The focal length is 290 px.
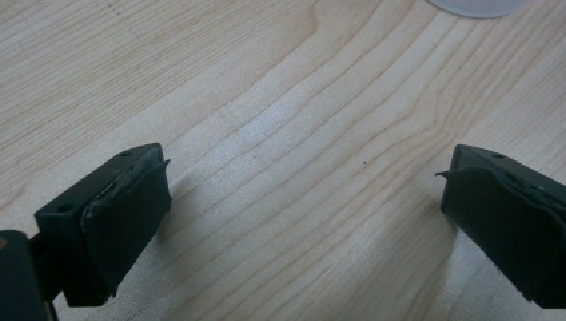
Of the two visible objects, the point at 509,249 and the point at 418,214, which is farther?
the point at 418,214

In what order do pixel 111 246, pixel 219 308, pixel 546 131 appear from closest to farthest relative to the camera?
pixel 111 246, pixel 219 308, pixel 546 131

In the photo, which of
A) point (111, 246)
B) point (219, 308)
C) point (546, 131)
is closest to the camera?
point (111, 246)

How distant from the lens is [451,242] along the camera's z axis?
92mm

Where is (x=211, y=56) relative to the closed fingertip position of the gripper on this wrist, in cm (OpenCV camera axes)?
(-3.9, -4.5, 0.8)

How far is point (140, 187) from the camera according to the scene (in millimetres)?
72

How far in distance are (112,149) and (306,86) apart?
7.5cm

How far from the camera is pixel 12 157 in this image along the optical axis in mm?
102

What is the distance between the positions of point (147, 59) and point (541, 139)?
6.10 inches

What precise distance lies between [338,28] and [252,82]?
4.6 centimetres

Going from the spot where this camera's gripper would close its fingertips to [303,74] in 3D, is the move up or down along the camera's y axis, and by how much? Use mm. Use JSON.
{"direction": "up", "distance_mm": 37}

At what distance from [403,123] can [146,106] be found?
0.098m

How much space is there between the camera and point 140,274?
88mm

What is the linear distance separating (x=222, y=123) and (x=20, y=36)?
0.098 metres

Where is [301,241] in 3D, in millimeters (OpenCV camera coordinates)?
(6, 25, 92)

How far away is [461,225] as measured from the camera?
0.081 metres

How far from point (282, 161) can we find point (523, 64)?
10.9 centimetres

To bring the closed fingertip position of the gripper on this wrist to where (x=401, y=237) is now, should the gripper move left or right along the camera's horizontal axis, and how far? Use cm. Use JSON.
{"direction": "right", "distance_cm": 2.8}

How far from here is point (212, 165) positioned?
0.101 metres

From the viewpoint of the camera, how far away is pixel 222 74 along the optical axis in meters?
0.116

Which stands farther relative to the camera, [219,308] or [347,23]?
[347,23]

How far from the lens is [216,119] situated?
108 mm

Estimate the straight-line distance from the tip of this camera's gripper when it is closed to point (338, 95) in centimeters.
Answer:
2.9

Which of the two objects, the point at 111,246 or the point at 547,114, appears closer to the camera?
the point at 111,246

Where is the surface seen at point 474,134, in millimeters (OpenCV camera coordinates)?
(71, -10, 106)

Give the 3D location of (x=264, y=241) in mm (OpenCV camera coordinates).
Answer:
(-6, 25, 92)

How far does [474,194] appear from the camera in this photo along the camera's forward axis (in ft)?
0.243
